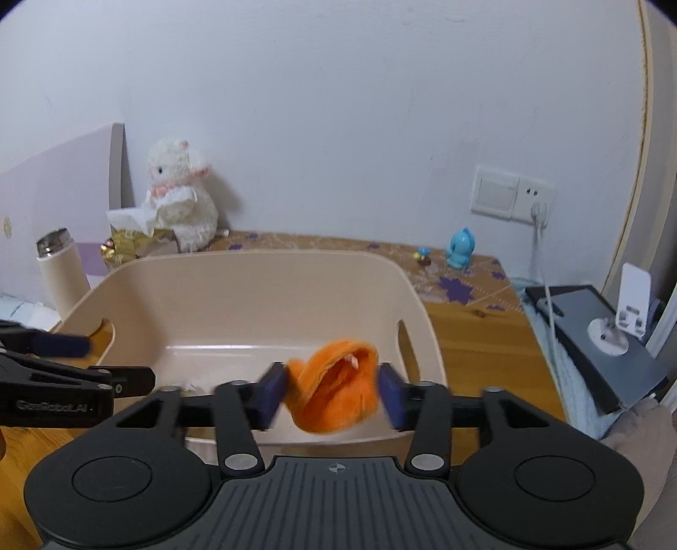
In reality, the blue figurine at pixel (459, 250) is 4.6 cm wide.
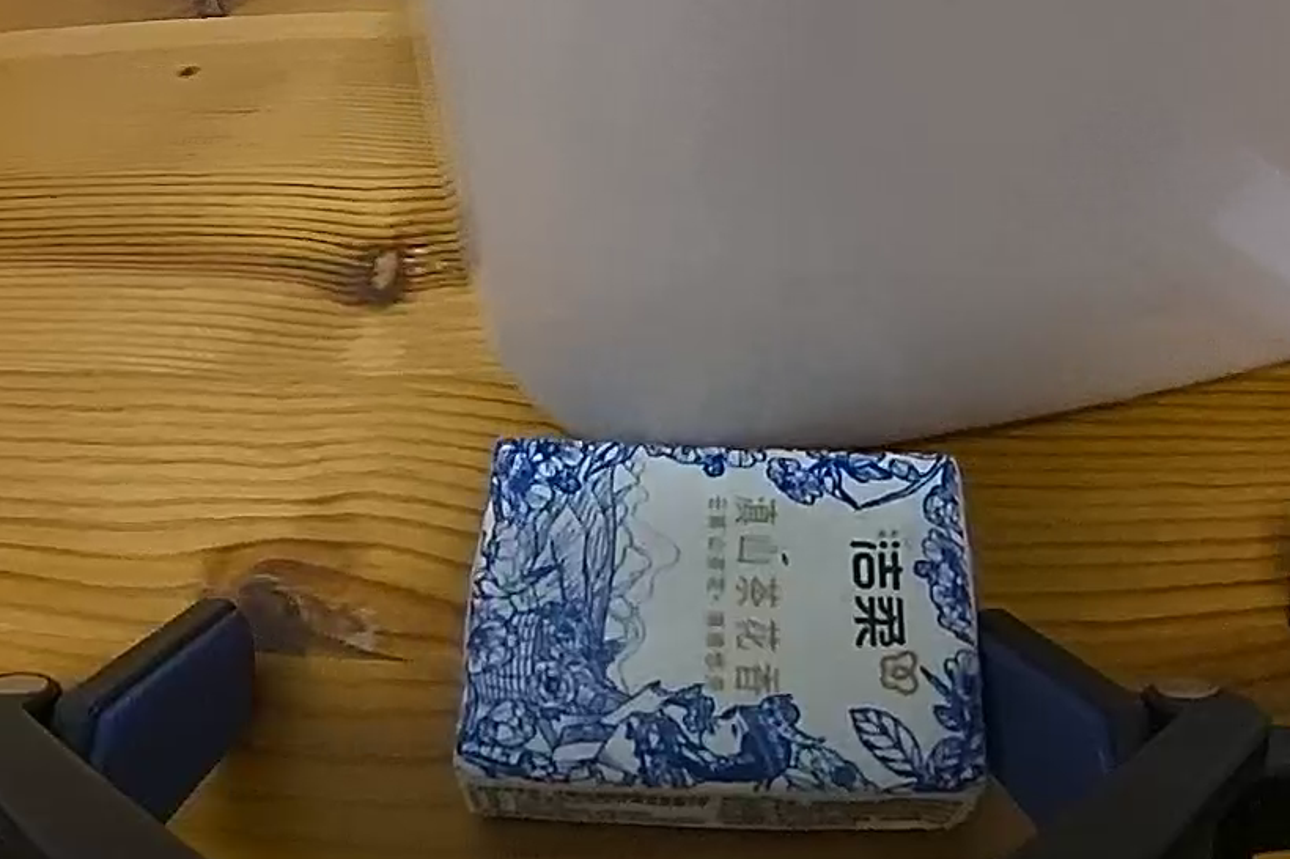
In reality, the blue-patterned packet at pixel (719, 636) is 6.0 cm wide.
